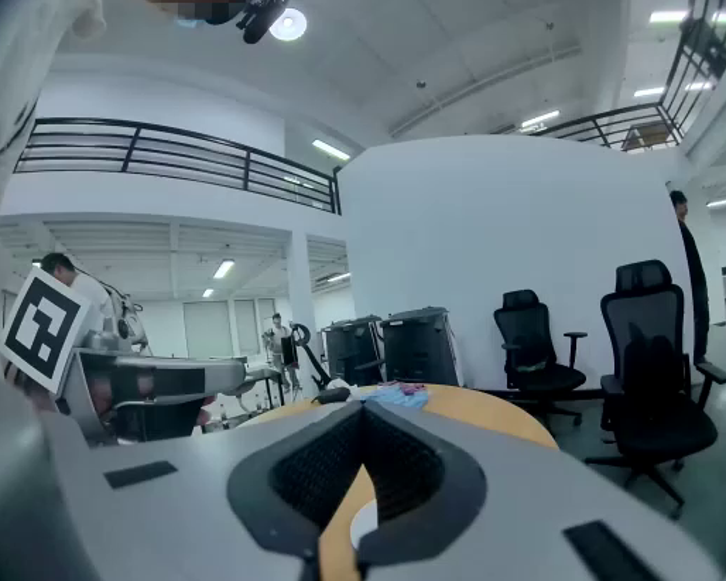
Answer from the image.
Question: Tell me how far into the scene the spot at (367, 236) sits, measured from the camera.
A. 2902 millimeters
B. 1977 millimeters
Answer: A.

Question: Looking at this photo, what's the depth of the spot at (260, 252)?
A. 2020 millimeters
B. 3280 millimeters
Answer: B.

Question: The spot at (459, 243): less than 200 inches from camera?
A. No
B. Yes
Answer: B.

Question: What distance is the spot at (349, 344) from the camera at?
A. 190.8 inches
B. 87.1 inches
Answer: B.

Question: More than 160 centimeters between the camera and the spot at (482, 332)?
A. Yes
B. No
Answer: A.

